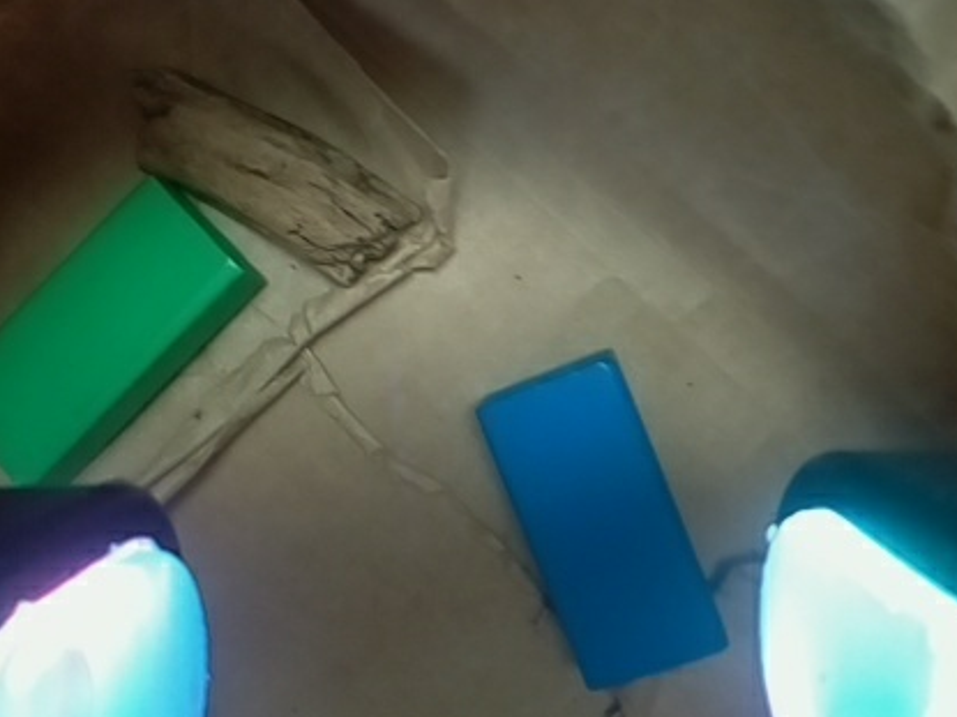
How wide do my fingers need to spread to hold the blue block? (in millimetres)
30
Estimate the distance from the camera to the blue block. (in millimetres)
150
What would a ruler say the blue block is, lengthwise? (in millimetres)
63
